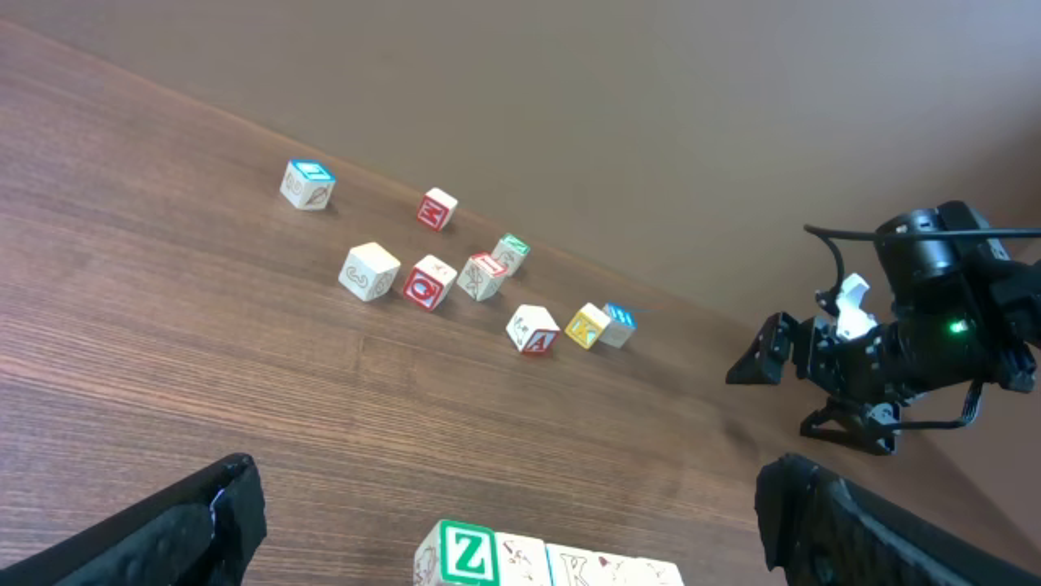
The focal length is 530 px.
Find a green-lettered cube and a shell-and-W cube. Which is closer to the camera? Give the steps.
Green-lettered cube: at (457, 560), depth: about 23.7 cm
Shell-and-W cube: at (309, 181), depth: about 44.5 cm
Compare the depths: 23.7 < 44.5
Answer: green-lettered cube
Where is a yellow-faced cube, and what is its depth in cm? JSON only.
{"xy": [591, 319], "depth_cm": 50.9}
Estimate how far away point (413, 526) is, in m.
0.273
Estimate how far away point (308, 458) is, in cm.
27.3
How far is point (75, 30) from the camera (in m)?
0.473
